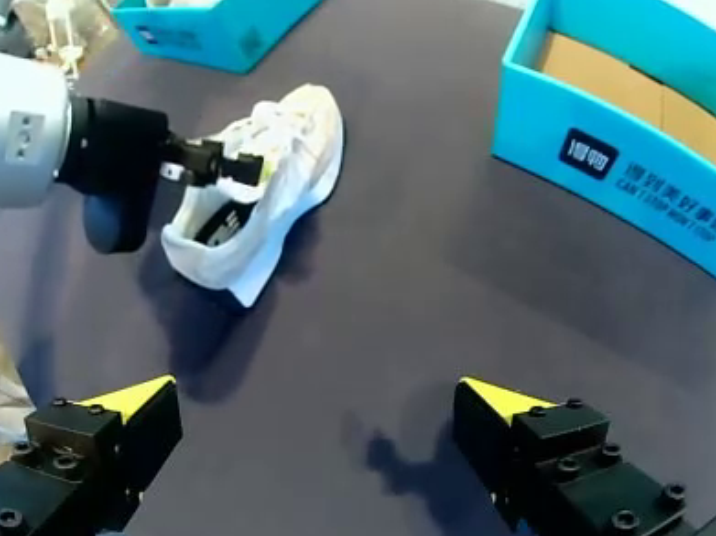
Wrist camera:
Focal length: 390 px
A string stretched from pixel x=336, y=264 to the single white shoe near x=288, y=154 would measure 127 mm.
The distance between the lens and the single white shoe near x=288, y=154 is 380 mm.
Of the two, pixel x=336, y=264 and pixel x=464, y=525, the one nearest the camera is pixel x=464, y=525.
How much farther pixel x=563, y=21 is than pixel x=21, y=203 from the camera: 279 mm.
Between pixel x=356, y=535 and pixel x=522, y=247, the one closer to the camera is pixel x=356, y=535.
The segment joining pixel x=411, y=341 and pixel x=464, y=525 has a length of 197 mm.
